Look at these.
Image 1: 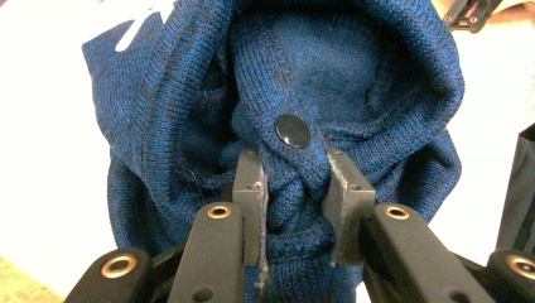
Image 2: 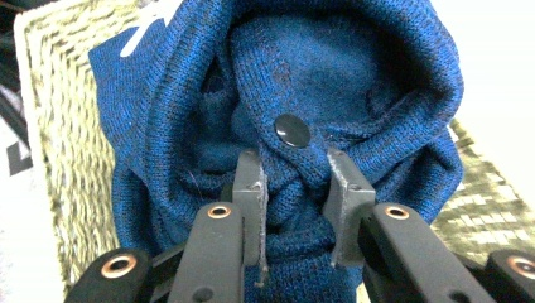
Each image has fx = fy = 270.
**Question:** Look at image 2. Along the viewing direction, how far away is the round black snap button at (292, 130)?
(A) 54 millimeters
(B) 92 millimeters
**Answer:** (B) 92 millimeters

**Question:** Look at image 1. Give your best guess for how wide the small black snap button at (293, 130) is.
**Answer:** 13 millimeters

